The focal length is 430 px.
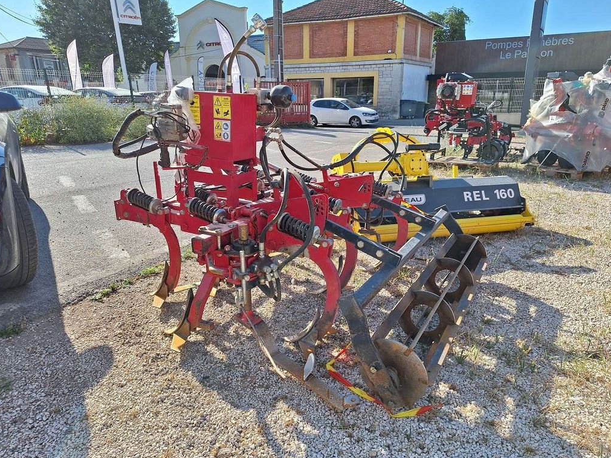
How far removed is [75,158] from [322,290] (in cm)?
821

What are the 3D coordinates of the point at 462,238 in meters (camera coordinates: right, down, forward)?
(1.26, 0.08, 3.43)

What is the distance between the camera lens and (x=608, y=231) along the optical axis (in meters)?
5.04

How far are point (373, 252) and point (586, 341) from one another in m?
1.69

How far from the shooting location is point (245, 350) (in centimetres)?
286

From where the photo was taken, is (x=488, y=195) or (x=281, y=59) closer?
(x=488, y=195)

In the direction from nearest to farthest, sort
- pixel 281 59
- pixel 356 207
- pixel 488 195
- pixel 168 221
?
pixel 168 221 < pixel 356 207 < pixel 488 195 < pixel 281 59

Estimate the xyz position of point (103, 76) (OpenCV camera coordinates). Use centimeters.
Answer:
(-871, -656, 1842)

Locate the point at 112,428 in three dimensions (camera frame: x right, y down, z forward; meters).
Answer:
(-1.00, 1.03, 2.21)

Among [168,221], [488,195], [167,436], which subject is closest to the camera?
[167,436]

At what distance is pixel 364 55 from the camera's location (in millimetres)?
24336

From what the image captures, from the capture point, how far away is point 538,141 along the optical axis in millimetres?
8259

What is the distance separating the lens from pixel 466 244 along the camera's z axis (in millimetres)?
3429

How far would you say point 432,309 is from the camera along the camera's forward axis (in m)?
2.57

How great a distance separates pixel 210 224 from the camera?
2.57m

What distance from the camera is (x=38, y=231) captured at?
16.4ft

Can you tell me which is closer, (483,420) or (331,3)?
(483,420)

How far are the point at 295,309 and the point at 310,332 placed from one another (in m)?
0.60

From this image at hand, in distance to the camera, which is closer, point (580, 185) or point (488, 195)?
point (488, 195)

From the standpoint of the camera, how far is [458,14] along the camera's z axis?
38906 millimetres

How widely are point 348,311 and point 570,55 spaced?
27.6m

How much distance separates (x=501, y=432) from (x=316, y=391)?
3.21 ft

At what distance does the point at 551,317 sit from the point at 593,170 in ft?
18.7
